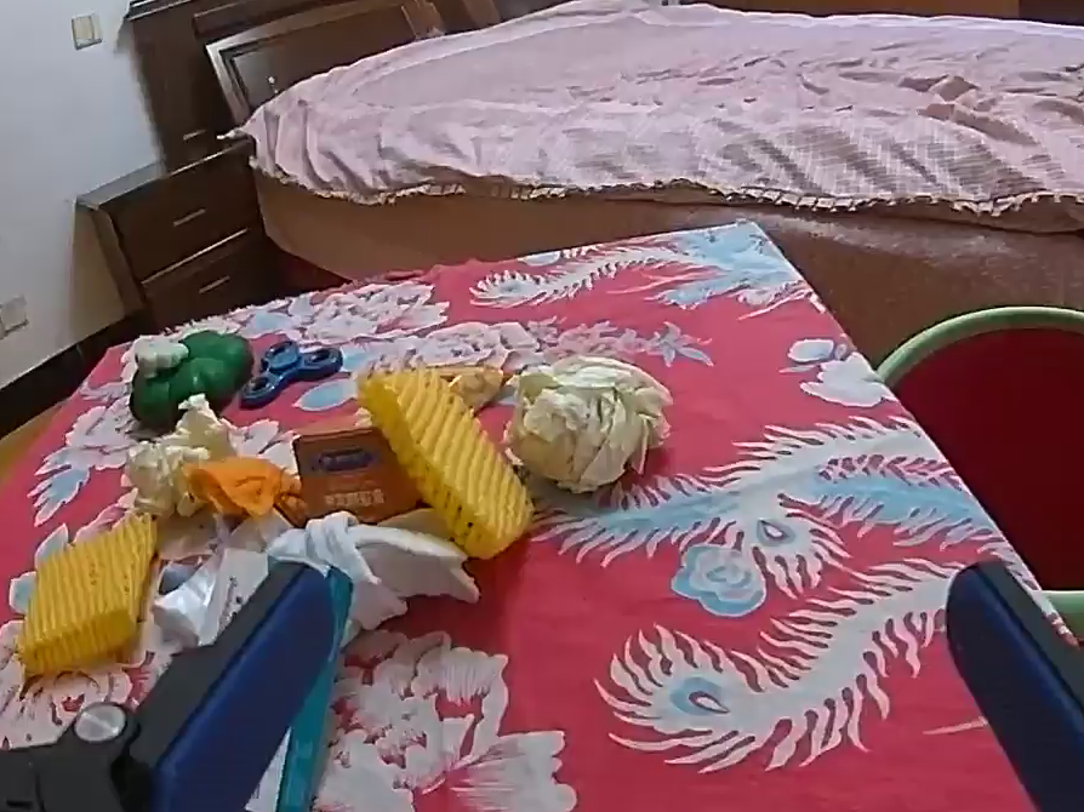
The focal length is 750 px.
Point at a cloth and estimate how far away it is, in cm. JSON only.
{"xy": [696, 727], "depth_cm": 21.2}
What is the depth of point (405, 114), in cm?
148.4
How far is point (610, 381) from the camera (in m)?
0.319
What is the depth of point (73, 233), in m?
1.613
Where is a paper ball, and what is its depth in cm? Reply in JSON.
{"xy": [589, 424], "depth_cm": 30.4}
